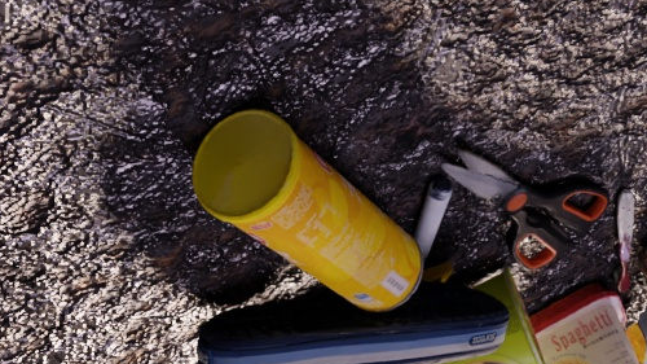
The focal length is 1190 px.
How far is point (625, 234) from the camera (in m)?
1.113
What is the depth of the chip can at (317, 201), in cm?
80.3
